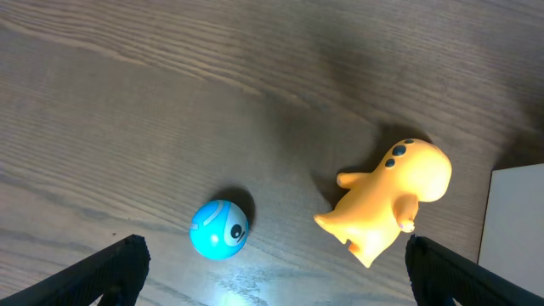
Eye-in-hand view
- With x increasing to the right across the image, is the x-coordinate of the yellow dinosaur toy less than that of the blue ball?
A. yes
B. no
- B
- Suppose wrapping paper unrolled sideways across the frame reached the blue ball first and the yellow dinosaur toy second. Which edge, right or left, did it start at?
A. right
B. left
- B
